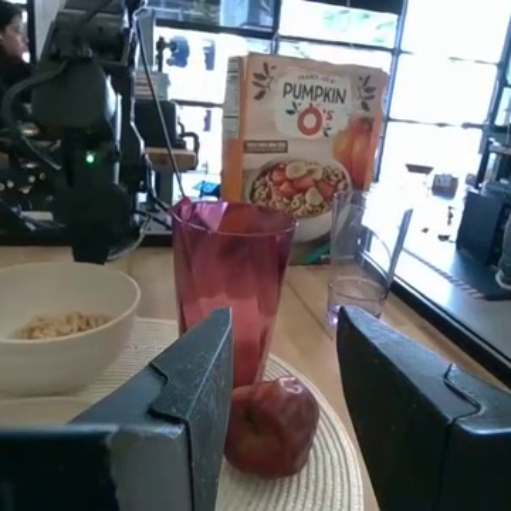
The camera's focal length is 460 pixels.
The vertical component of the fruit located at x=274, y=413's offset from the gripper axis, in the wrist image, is 10.4 cm down.
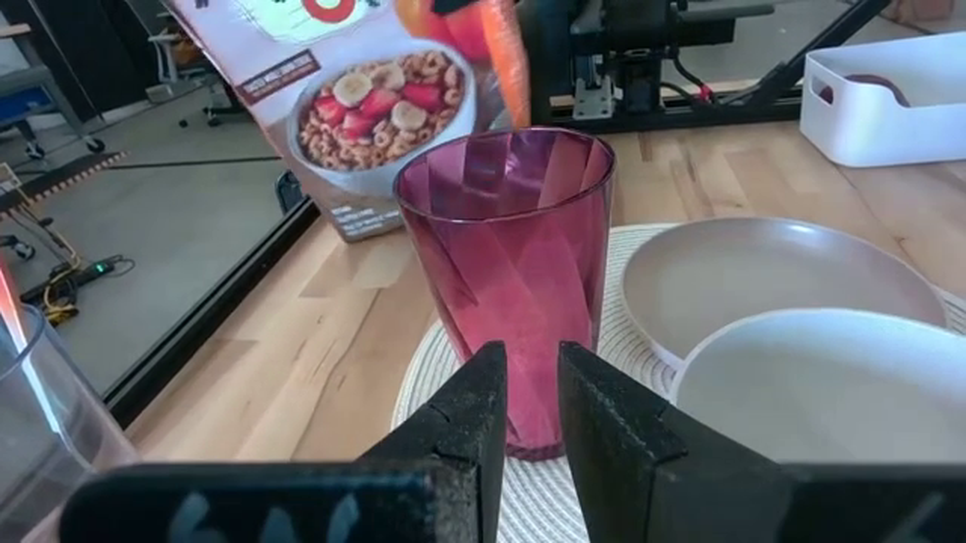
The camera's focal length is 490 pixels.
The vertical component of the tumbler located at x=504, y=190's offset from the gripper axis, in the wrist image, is 1.3 cm up.
